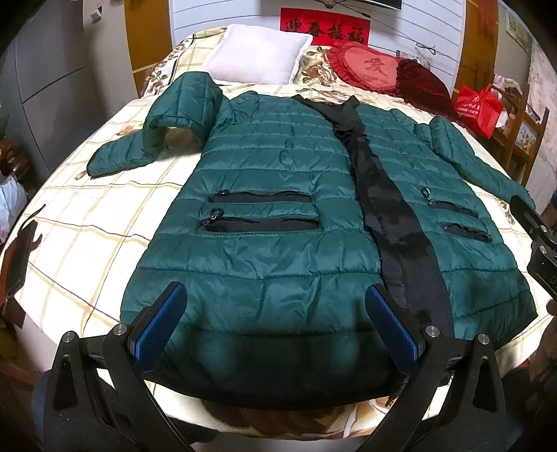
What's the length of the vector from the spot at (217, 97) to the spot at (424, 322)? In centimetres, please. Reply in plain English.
Looks like 42.0 centimetres.

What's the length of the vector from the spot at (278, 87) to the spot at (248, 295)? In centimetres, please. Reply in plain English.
Looks like 70.8 centimetres.

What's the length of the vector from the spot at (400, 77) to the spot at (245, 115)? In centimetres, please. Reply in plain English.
Looks like 100.8 centimetres.

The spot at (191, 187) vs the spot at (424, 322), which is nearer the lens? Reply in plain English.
The spot at (424, 322) sits closer.

